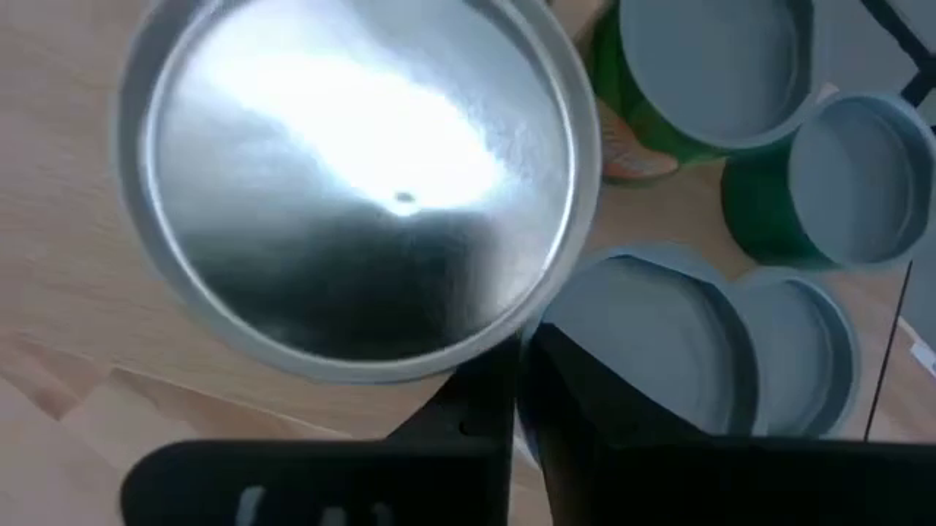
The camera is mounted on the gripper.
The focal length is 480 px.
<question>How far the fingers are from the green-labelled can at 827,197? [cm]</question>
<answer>About 13.6cm</answer>
